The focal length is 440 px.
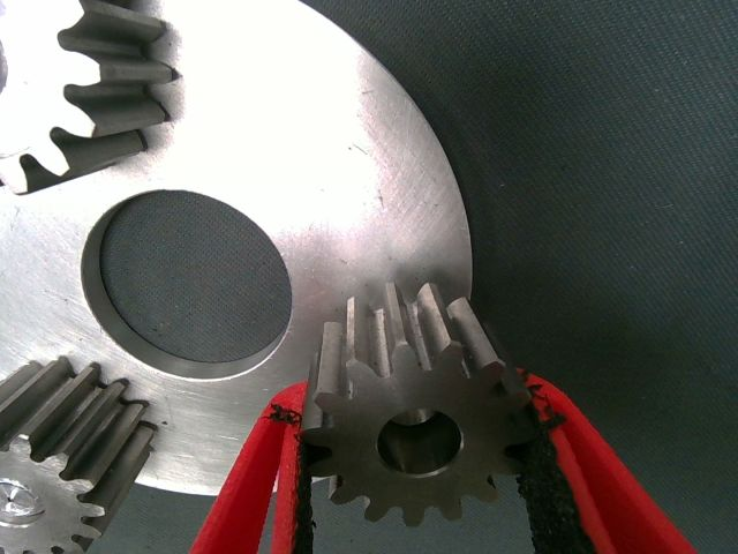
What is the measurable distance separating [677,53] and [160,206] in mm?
124

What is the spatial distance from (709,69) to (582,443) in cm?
8.9

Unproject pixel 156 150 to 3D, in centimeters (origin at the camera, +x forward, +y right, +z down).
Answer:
(9.5, -4.8, -2.6)

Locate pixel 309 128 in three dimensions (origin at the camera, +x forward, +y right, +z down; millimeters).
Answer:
(93, -14, -30)

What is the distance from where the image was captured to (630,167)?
107 mm

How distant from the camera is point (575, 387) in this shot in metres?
0.132

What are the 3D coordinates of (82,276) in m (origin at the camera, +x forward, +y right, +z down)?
(0.109, -0.073, 0.001)

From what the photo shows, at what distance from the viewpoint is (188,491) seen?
136 mm

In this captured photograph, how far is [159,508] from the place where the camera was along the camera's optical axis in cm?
14.7

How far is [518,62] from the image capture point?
0.321 ft

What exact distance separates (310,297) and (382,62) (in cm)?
5.6

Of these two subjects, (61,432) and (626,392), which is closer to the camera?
(61,432)

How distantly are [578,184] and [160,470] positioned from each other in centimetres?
14.2

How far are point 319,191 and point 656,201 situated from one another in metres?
0.084

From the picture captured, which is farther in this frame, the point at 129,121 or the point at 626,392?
the point at 626,392

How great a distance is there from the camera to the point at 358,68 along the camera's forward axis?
3.55 inches

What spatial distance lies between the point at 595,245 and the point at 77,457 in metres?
0.139

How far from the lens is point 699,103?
0.102 metres

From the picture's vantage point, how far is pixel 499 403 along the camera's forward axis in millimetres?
75

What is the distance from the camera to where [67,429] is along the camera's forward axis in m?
0.106

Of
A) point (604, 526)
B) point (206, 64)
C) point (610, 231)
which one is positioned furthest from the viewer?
point (610, 231)

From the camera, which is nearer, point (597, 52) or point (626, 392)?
point (597, 52)

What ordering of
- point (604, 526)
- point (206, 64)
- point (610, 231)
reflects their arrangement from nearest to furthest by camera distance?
point (604, 526) → point (206, 64) → point (610, 231)
